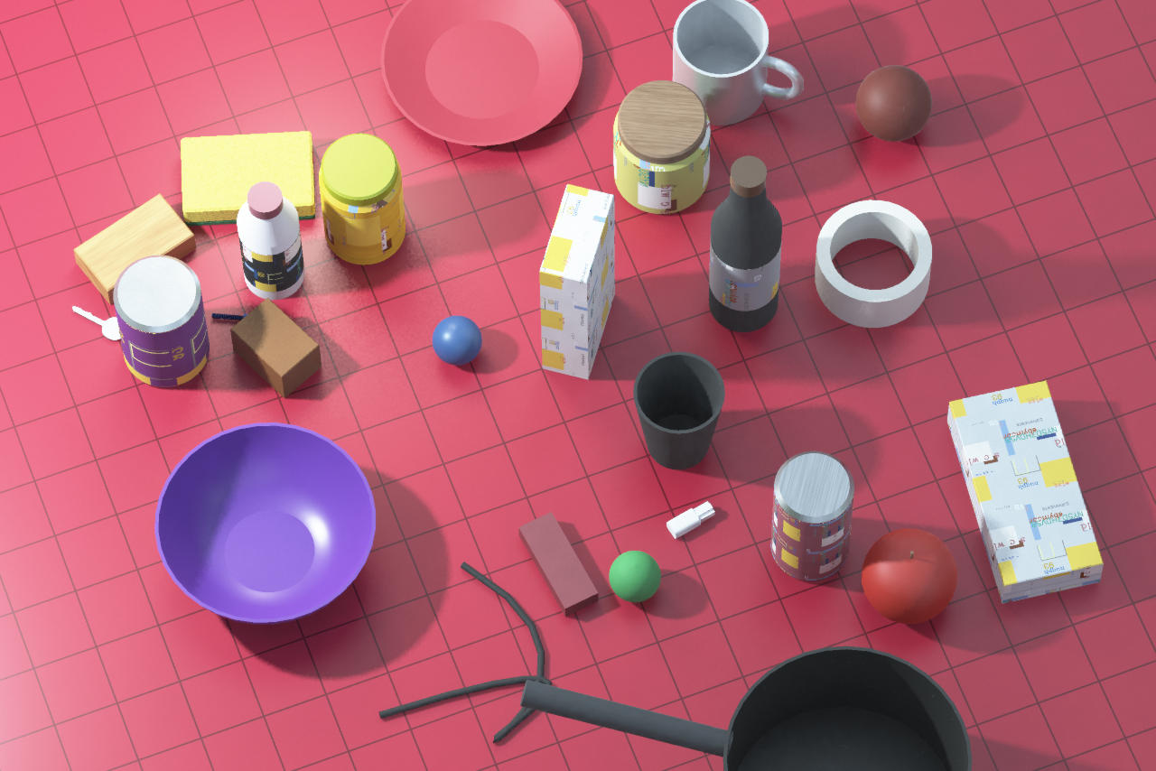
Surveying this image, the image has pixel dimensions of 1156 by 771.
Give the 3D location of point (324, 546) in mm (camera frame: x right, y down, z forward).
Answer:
(-213, 136, 4492)

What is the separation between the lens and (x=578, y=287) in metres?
4.419

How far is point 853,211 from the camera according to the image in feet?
15.039

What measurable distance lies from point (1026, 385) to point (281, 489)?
0.637m

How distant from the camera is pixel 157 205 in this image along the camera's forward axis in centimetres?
461.6

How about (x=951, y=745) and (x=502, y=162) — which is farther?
(x=502, y=162)

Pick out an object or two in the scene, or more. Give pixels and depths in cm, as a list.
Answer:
- ball (457, 340): 454.0 cm

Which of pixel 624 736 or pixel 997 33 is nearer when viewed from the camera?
pixel 624 736

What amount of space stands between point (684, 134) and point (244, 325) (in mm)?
409

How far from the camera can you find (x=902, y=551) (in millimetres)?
4412

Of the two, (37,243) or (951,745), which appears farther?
(37,243)

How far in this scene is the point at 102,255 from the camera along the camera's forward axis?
459.5cm

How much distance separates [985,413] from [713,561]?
0.263 m

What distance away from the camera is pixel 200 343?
178.43 inches

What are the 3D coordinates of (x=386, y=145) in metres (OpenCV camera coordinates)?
(-0.163, -0.204, 4.535)

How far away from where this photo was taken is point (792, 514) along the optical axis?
437.6cm

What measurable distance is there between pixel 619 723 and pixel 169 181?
0.703 m

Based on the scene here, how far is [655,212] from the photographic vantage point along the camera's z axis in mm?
4631
